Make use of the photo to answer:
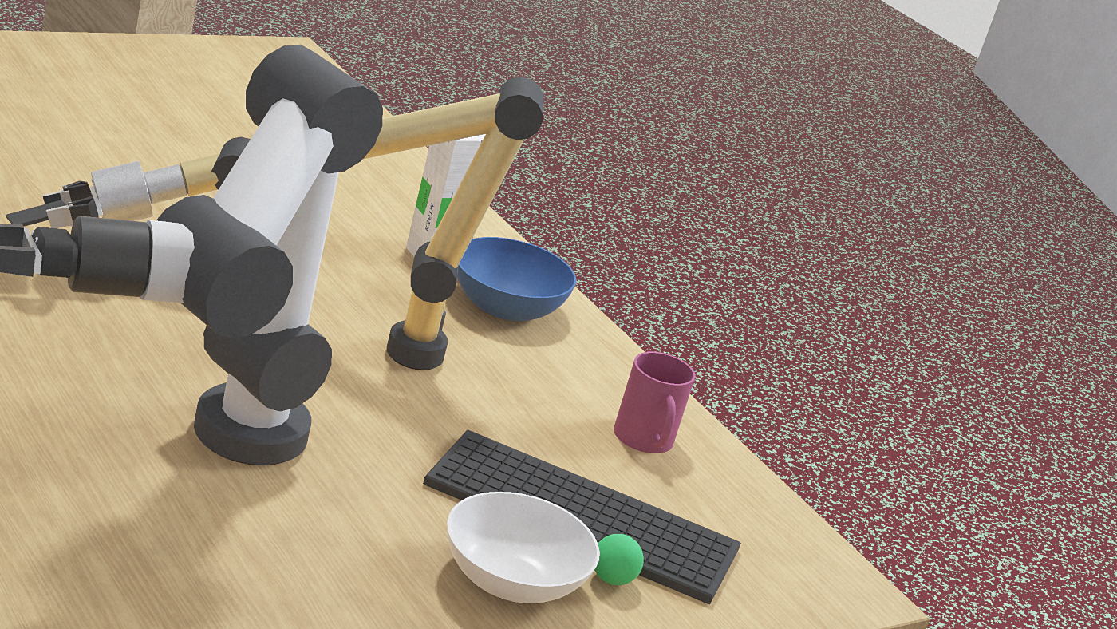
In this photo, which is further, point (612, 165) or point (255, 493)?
point (612, 165)

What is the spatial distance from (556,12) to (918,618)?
4852mm

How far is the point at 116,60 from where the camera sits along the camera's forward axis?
2991mm

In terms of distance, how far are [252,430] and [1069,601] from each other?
97.29 inches

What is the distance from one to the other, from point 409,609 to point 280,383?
0.993ft

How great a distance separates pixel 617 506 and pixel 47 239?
77.1 cm

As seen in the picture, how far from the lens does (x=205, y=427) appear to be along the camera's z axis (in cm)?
206.5

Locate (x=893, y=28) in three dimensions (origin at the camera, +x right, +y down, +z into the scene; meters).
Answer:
(1.401, -1.197, 7.654)

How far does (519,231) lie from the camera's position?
4978 mm

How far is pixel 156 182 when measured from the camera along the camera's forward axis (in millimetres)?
2305

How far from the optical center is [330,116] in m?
1.879

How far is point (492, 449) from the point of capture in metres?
2.193

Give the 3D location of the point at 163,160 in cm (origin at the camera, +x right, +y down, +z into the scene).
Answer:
(-58.4, -22.8, 270.7)

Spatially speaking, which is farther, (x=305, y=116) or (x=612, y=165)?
(x=612, y=165)

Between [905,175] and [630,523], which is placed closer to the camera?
[630,523]

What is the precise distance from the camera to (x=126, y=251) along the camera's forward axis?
1.704 meters

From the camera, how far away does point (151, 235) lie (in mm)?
1722

